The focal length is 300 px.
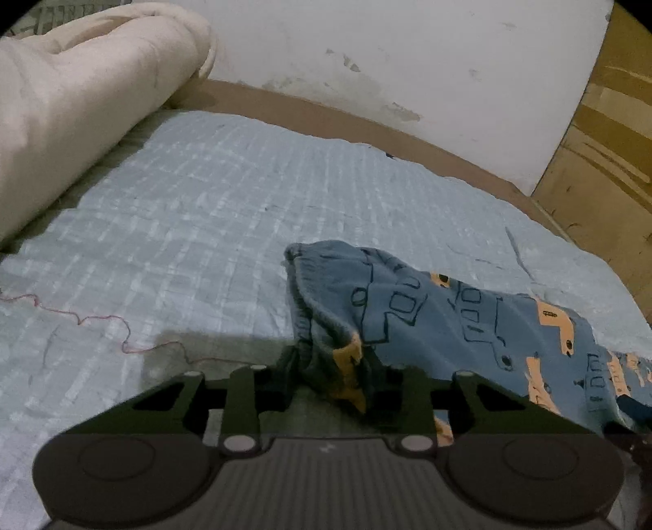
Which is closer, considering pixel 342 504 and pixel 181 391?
pixel 342 504

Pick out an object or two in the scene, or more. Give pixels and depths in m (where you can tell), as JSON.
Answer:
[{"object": "wooden panel", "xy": [603, 143]}, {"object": "loose red thread", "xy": [102, 316]}, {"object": "rolled cream duvet", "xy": [82, 90]}, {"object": "pants", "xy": [448, 318], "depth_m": 0.183}]

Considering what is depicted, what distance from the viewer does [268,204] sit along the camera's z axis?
278 mm

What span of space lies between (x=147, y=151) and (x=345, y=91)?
1101mm

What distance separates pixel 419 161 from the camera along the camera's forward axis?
0.85 metres

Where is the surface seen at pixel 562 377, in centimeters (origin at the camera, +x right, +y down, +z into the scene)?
(20.7, 8.4, 20.1)

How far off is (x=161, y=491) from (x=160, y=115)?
548 mm

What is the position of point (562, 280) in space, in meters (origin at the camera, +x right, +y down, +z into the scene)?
(0.384, -0.004, 0.394)

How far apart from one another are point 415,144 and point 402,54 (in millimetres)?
444

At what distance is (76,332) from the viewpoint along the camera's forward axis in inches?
4.73

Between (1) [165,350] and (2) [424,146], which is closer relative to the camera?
(1) [165,350]

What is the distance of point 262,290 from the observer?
192mm

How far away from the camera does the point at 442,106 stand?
1.12 m

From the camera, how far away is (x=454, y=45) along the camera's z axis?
922 mm

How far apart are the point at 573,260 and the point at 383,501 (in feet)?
2.29

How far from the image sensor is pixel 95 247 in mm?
170

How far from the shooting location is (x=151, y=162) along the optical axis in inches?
11.06

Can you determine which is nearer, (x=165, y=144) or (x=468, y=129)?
(x=165, y=144)
